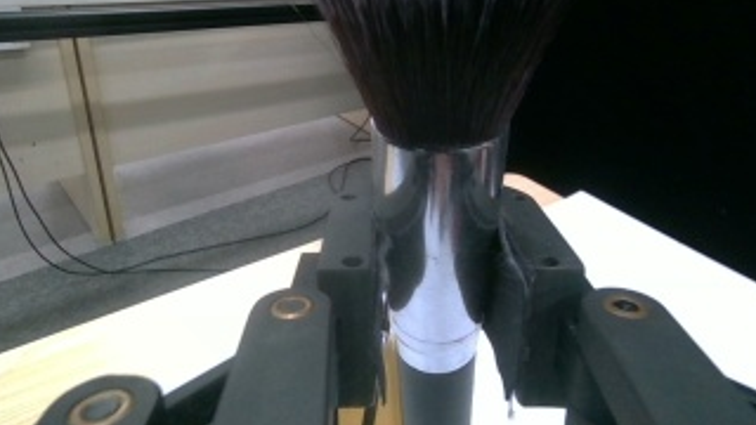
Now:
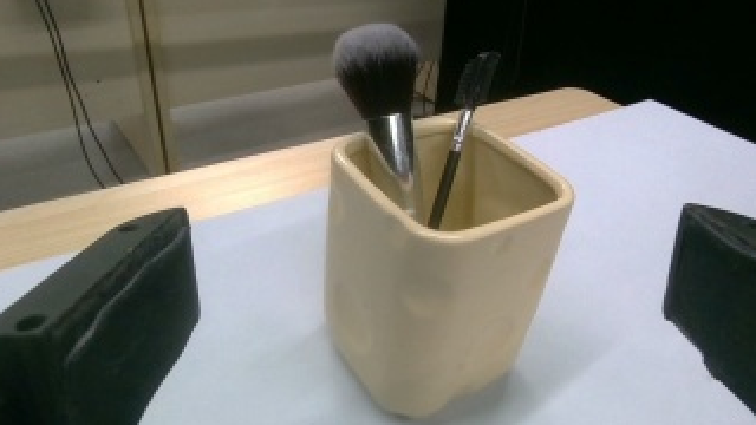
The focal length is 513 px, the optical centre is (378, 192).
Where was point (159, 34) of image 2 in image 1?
[99, 94]
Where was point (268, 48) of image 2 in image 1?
[215, 102]
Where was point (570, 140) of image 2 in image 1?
hidden
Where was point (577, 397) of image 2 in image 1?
out of view
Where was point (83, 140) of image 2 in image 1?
[16, 204]
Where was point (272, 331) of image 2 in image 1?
out of view
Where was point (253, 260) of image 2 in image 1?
out of view
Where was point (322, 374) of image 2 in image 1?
out of view
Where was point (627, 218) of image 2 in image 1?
hidden
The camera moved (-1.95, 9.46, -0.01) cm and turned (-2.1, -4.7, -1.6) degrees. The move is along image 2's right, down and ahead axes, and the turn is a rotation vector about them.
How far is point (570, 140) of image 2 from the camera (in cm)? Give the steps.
In image 1: hidden, so can't triangulate
Depth by eye ~ 49.2 cm
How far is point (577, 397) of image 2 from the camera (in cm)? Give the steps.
In image 1: out of view, so can't triangulate
Depth by eye ~ 25.0 cm
